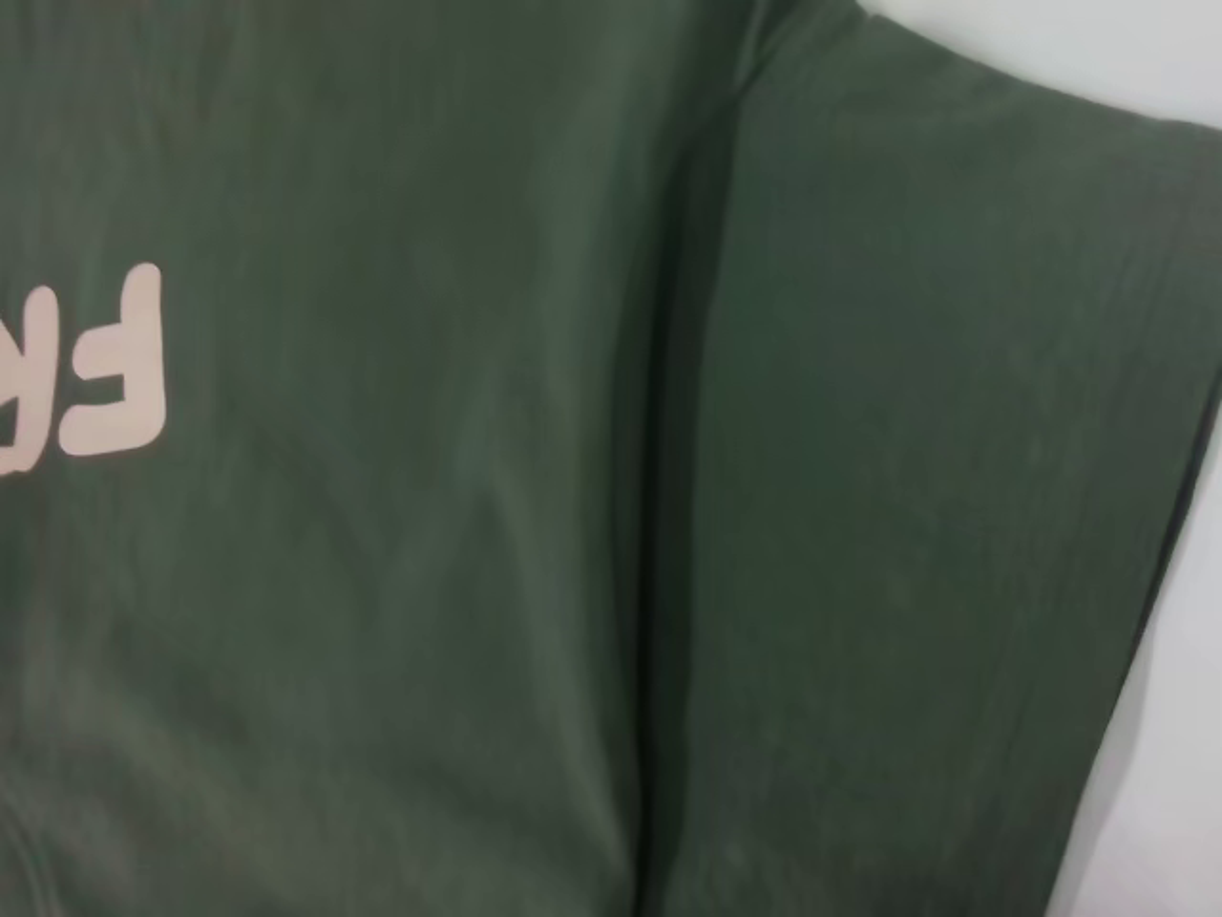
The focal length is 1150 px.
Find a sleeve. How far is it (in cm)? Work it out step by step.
Pixel: (936, 497)
Endpoints: (693, 445), (1168, 552)
Apparent size = √((1168 - 693)² + (552 - 445)²) = 487 px
True size ≈ 8.8 cm
Distance from the camera = focal length × true size / apparent size = 1150 × 8.8 / 487 = 20.8 cm
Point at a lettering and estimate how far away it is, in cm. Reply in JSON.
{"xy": [105, 373], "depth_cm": 29.9}
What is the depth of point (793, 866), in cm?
21.2
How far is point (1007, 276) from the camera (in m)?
0.22
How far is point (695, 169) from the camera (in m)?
0.24
